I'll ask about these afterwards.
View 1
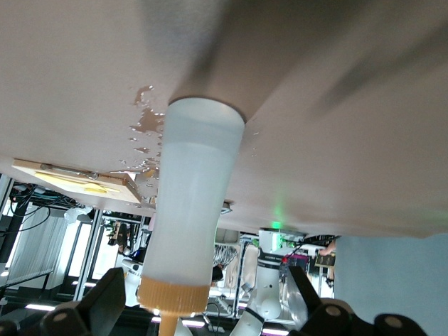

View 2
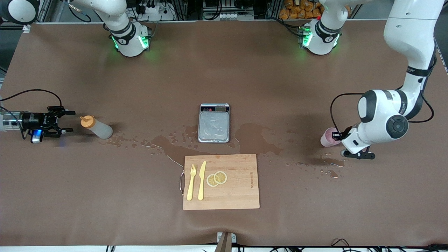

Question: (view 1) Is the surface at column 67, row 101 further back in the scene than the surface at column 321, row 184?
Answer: No

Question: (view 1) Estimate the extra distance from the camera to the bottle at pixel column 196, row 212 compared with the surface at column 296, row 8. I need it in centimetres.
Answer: 7.6

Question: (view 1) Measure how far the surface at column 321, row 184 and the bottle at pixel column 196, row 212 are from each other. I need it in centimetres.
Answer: 27.4

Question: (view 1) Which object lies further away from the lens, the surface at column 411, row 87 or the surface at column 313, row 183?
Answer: surface at column 313, row 183

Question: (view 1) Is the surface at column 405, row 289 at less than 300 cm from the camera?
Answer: Yes

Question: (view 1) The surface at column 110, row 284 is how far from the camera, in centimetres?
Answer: 13.1

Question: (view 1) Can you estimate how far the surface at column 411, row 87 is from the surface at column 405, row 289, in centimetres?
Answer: 168.3

